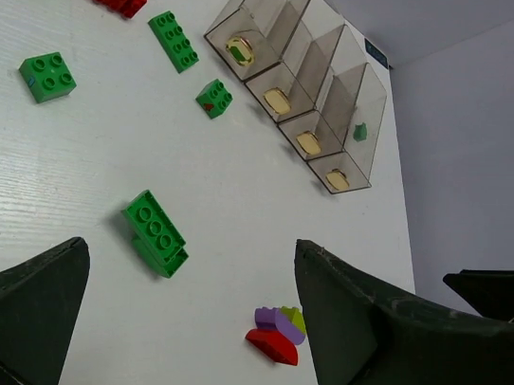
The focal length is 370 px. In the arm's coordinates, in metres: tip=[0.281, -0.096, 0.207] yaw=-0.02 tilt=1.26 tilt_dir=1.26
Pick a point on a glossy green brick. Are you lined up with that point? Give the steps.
Glossy green brick: at (150, 223)
Where the gripper would land if it went straight down: (31, 275)
Error right in the image ≈ 0.086 m
Error up in the image ≈ 0.049 m
Image right, in the arm's axes = (cos(yaw), sin(yaw)) = (cos(-0.02), sin(-0.02)) = (1.000, -0.020)
Image up, in the arm's axes = (-sin(yaw), cos(yaw)) = (0.020, 1.000)
Move = error right × image right + error up × image up = 0.086 × (1.000, -0.020) + 0.049 × (0.020, 1.000) = (0.087, 0.047) m
Goal = tip + move = (0.281, -0.096) + (0.087, 0.047) = (0.368, -0.049) m
Length of the move = √(0.087² + 0.047²) = 0.099 m
Lined up (within 0.02 m)? 0.099 ≥ 0.02, so no
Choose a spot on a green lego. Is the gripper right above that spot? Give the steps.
Green lego: at (167, 30)
Where the gripper would land if it went straight down: (31, 275)
Error right in the image ≈ 0.102 m
Error up in the image ≈ 0.269 m
Image right, in the arm's axes = (cos(yaw), sin(yaw)) = (cos(-0.02), sin(-0.02)) = (1.000, -0.020)
Image up, in the arm's axes = (-sin(yaw), cos(yaw)) = (0.020, 1.000)
Move = error right × image right + error up × image up = 0.102 × (1.000, -0.020) + 0.269 × (0.020, 1.000) = (0.107, 0.267) m
Goal = tip + move = (0.281, -0.096) + (0.107, 0.267) = (0.388, 0.171) m
Length of the move = √(0.107² + 0.267²) = 0.288 m
Lined up (within 0.02 m)? 0.288 ≥ 0.02, so no
